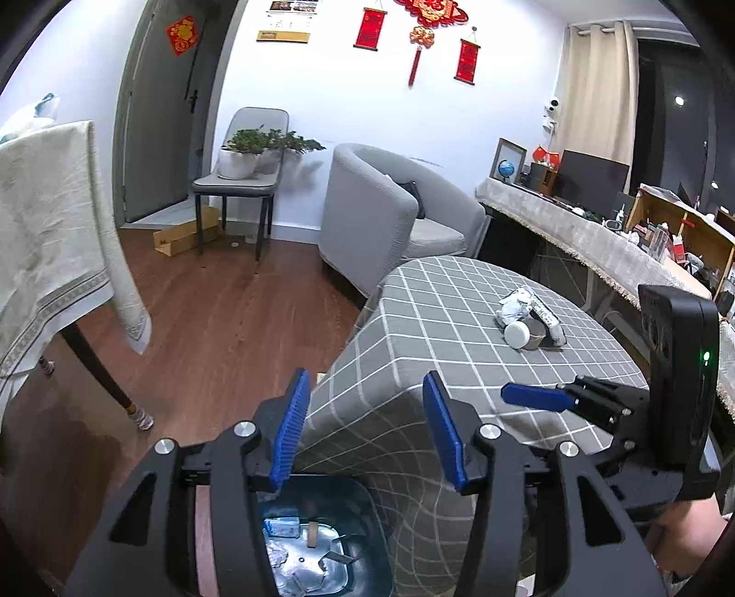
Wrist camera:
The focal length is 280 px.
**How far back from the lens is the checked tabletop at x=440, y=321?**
It's about 0.31 m away.

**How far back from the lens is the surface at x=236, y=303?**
Looks like 1.08 m.

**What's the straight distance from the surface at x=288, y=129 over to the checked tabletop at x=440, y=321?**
I get 1.54 m.

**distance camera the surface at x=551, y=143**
About 1.45 m from the camera.

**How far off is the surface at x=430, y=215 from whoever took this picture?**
Estimated at 1.45 m.

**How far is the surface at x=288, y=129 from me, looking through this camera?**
1.35 m or so.

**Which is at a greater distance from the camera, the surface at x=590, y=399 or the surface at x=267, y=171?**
The surface at x=267, y=171, it's more distant.

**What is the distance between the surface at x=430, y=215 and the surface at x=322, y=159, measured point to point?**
About 0.70 m, straight-line.

